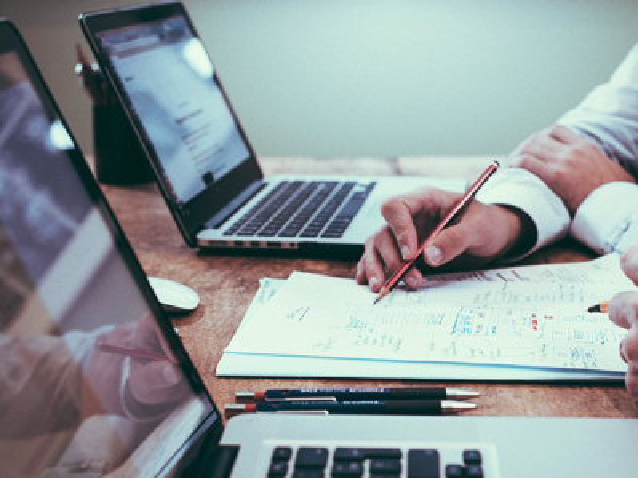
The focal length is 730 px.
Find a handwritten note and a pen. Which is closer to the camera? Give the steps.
Handwritten note: pixel (450, 320), depth ≈ 47.1 cm
Pen: pixel (354, 406), depth ≈ 39.1 cm
Compare the depths: 39.1 < 47.1
Closer to the camera: pen
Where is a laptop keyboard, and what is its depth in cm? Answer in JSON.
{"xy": [303, 210], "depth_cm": 65.0}
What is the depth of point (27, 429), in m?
0.30
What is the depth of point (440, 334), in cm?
45.5
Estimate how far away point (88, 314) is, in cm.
33.0
